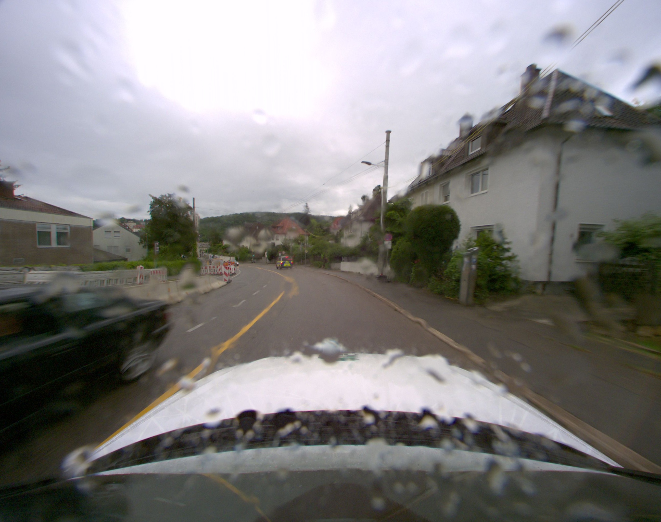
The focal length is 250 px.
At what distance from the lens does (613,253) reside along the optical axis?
8.74 meters

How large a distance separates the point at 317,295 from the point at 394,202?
9155 millimetres

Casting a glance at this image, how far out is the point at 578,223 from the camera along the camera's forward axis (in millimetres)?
9451

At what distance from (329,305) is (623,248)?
10.0 metres

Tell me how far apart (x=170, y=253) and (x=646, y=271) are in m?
34.0

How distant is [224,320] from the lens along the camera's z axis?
6.28 m

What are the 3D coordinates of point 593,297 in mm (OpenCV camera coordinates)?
(8424, 1231, 8058)

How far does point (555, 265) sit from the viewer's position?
30.5 feet

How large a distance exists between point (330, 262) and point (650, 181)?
27.2 metres

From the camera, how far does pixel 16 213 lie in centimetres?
1912

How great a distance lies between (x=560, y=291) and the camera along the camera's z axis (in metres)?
9.51

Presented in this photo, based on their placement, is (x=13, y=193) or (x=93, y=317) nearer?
(x=93, y=317)

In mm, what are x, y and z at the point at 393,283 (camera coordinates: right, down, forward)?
(3178, 1304, 13471)

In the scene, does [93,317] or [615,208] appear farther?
[615,208]

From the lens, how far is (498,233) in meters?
10.8

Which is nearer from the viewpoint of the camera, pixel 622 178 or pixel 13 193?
pixel 622 178

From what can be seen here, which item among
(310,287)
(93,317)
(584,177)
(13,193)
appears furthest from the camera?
(13,193)

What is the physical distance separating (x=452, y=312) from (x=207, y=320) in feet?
20.9

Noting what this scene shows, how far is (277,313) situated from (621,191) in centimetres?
1342

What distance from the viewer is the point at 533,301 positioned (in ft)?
24.7

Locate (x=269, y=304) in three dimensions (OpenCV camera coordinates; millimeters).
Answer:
(-2305, 1557, 8710)

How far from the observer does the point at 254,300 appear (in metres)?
9.70

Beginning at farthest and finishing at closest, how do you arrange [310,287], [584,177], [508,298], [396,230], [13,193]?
[13,193], [396,230], [310,287], [584,177], [508,298]
